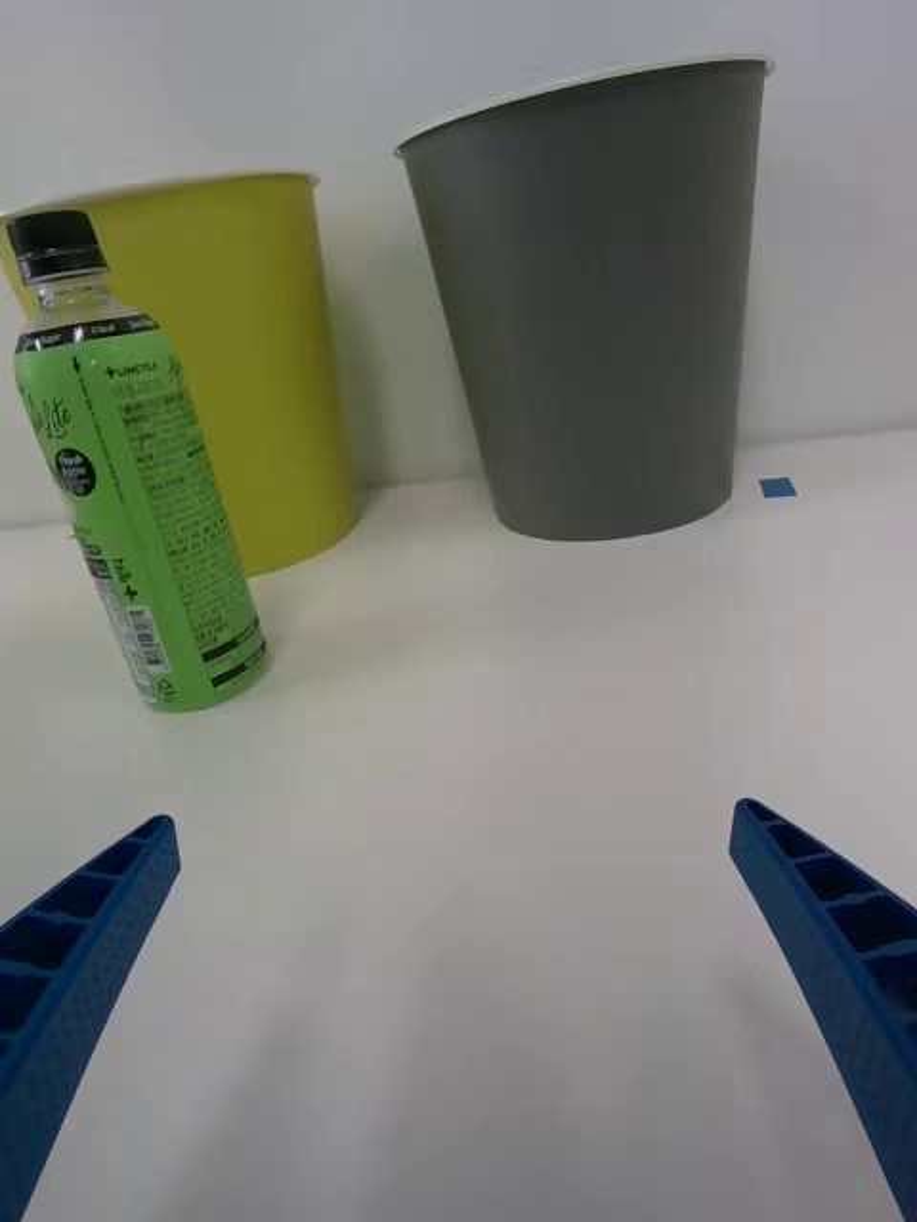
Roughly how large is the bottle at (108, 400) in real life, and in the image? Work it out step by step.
Real size ≈ 20.3 cm
Endpoints: (39, 214), (221, 699)
Size in the image = √((221 - 39)² + (699 - 214)²) = 518 px
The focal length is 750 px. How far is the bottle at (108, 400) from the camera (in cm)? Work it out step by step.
Distance = focal length · real size / size in the image = 750 · 20.3 / 518 = 29.4 cm
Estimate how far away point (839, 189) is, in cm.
49.2
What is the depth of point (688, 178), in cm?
35.9
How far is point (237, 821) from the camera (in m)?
0.267
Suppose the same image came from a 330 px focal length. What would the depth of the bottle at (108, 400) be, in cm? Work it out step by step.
Distance = focal length · real size / size in the image = 330 · 20.3 / 518 = 12.9 cm
